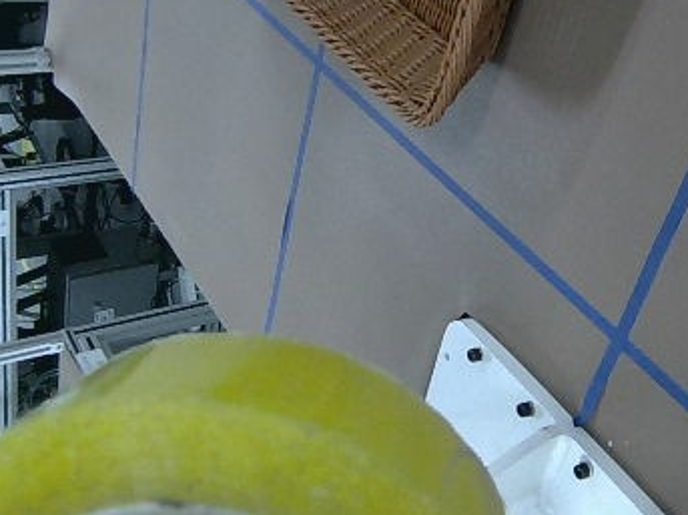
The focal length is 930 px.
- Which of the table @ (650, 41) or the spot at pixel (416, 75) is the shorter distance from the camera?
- the table @ (650, 41)
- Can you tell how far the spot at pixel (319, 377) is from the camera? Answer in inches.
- 5.7 inches
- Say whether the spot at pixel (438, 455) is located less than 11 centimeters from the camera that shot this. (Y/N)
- N
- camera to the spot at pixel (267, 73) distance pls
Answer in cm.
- 93.3 centimeters
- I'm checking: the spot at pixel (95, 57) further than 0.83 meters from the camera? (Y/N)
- Y
